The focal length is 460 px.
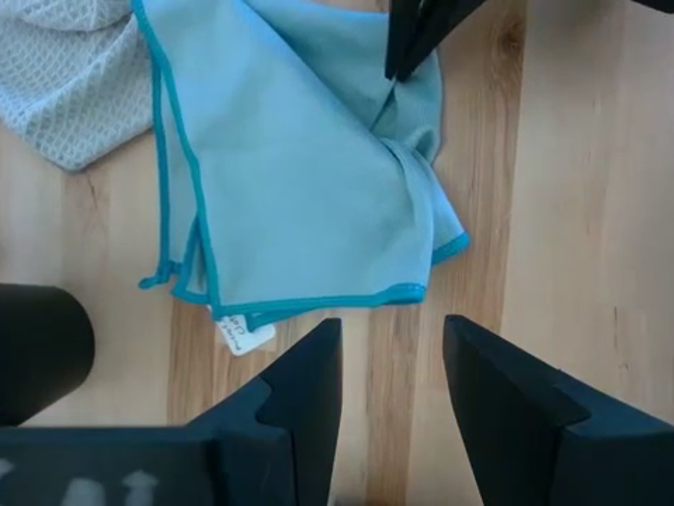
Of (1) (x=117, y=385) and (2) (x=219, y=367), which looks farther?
(1) (x=117, y=385)

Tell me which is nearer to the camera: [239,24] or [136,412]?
[239,24]

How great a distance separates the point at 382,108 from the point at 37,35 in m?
0.25

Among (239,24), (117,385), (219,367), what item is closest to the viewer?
(239,24)

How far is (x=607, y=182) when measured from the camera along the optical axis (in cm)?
22.1

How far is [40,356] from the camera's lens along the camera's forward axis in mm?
283

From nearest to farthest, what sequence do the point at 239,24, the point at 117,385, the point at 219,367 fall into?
the point at 239,24 < the point at 219,367 < the point at 117,385

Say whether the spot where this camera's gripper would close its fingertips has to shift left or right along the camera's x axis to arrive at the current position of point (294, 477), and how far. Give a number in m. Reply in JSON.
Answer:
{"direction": "left", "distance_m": 0.018}

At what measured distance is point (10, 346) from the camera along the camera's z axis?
0.26 m

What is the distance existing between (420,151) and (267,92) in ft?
0.30

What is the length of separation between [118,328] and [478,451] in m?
0.30

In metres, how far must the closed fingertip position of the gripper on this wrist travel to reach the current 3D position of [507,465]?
0.04

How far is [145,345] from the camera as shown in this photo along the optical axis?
0.32 m

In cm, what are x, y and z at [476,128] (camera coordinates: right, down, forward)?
(7.4, -6.6, 23.9)

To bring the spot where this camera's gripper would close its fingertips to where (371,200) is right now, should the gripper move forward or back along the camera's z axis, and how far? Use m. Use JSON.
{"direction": "forward", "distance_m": 0.129}

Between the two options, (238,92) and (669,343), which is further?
(238,92)

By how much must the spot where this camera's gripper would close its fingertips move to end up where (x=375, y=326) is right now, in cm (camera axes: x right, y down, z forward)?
(1.0, 2.2, 15.4)

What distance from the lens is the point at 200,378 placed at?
0.30 meters

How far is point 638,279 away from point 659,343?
0.03 m

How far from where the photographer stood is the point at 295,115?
9.84 inches

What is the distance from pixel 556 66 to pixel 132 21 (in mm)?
241

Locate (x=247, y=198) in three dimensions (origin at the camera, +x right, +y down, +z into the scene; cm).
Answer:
(-5.3, -3.2, 27.2)

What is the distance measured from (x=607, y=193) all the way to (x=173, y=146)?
0.816 ft

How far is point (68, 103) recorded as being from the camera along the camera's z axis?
11.64 inches

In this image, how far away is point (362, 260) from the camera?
0.25m

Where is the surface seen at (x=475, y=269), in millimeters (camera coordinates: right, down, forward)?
(75, 9, 243)

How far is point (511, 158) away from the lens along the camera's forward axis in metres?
0.23
